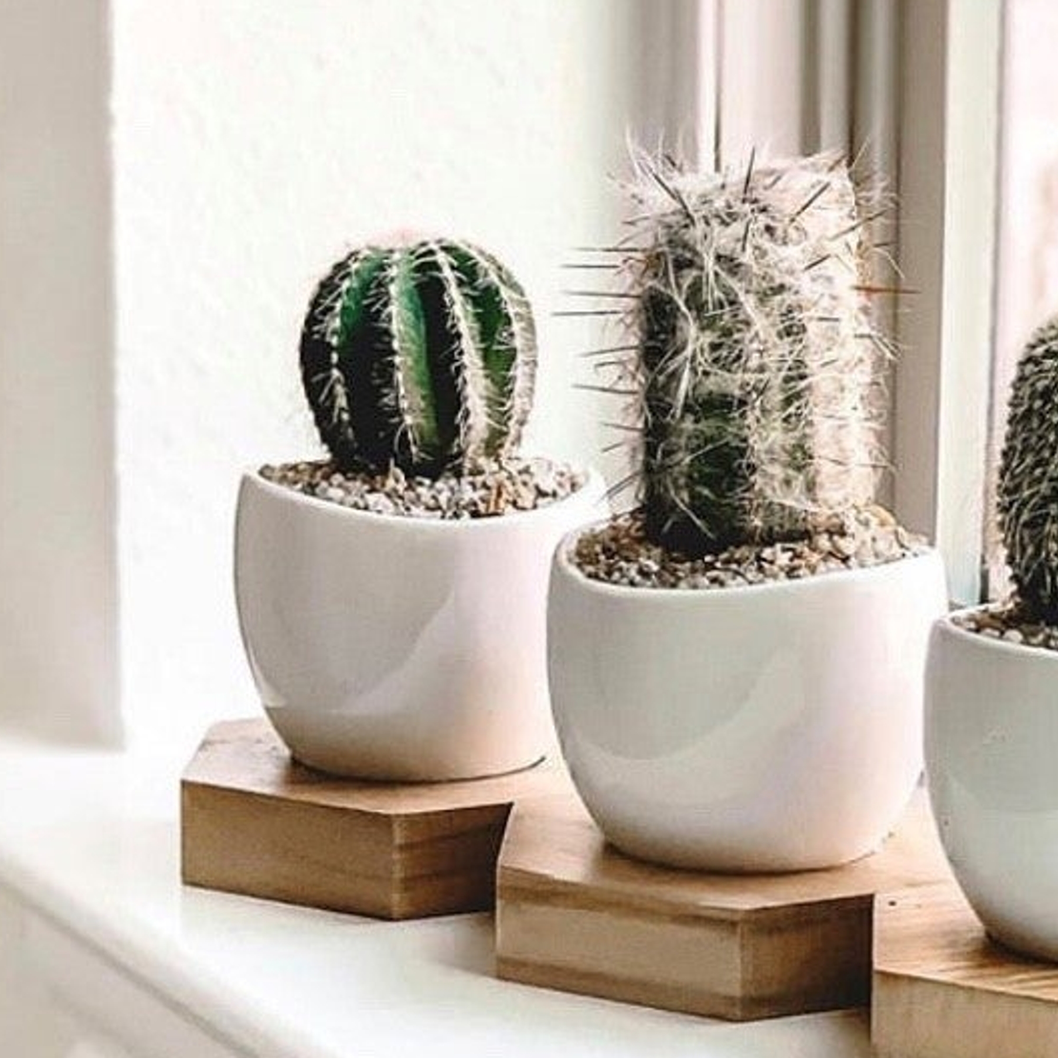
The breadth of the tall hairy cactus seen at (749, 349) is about 5.1cm.
